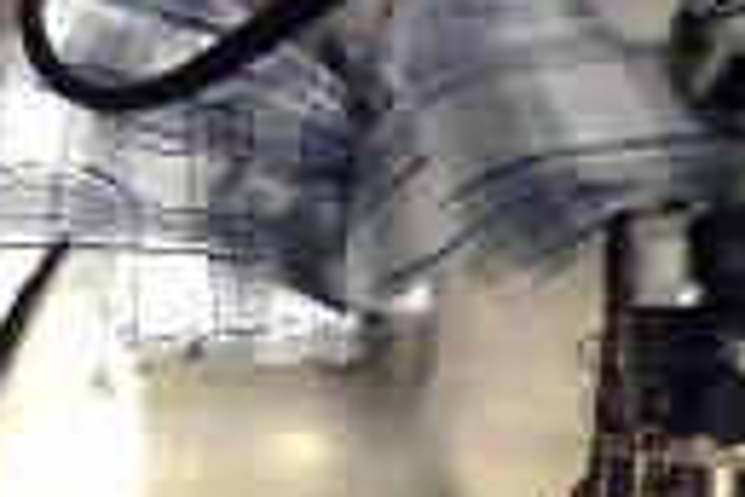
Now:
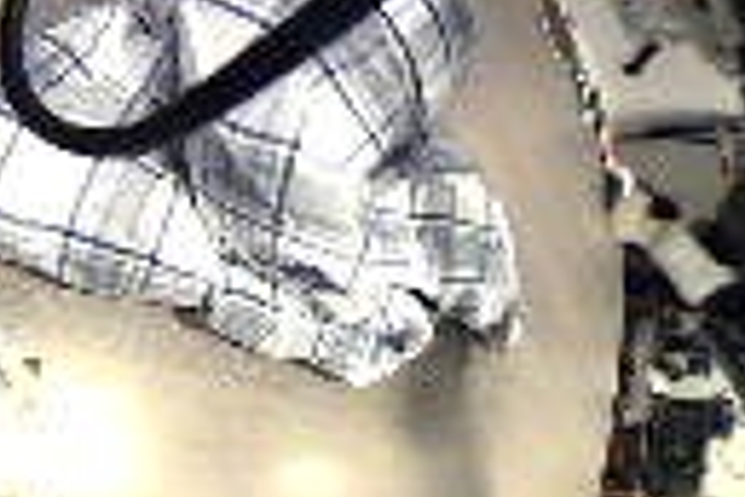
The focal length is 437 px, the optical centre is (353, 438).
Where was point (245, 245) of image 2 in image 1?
moved
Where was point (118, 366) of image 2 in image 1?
out of view
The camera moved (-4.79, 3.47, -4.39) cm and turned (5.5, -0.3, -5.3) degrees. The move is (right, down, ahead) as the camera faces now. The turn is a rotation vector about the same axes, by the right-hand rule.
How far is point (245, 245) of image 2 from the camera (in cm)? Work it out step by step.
Same point in image 1: it moved, so can't triangulate
Estimated depth: about 15.1 cm
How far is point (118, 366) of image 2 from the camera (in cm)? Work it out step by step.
Same point in image 1: out of view, so can't triangulate
Estimated depth: about 17.1 cm
